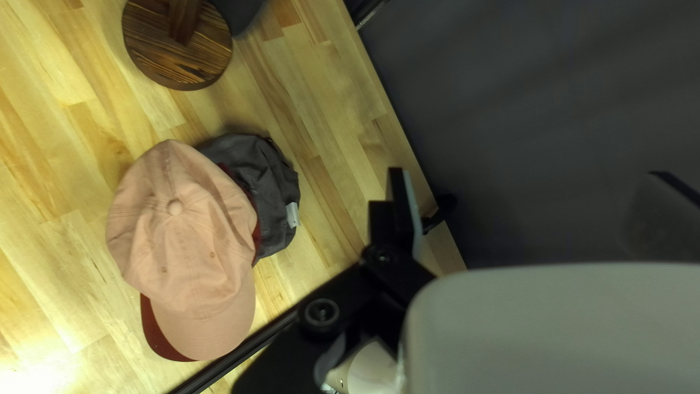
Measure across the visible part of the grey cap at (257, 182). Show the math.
True size ≈ 18.7 cm
Opposite edges: (233, 133), (289, 244)
Size in pixels = √((289 − 233)² + (244 − 133)²) = 124 px
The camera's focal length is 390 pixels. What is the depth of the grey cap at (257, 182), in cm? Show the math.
Depth = focal length × true size / size in pixels = 390 × 18.7 / 124 = 58.8 cm
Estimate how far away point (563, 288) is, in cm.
7.3
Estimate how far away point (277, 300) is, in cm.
61.9
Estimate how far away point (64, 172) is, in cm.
51.3
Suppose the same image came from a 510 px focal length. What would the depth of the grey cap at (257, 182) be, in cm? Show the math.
Depth = focal length × true size / size in pixels = 510 × 18.7 / 124 = 76.9 cm
